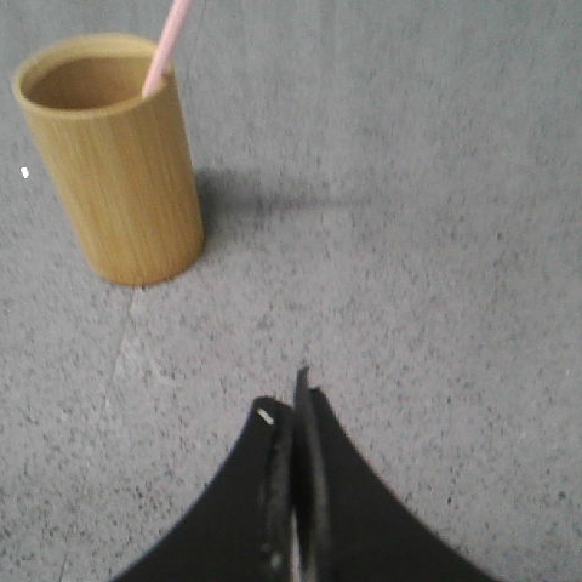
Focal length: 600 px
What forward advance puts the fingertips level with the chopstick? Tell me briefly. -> 21.1 cm ahead.
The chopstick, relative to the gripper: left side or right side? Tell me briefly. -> Left, as far as I can tell.
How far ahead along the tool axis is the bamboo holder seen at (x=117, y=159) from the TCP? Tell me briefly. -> Still 20.8 cm.
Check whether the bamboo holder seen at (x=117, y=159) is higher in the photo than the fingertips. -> Yes.
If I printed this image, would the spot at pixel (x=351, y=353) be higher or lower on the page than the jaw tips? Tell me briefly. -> In the image, the spot at pixel (x=351, y=353) appears higher than the jaw tips.
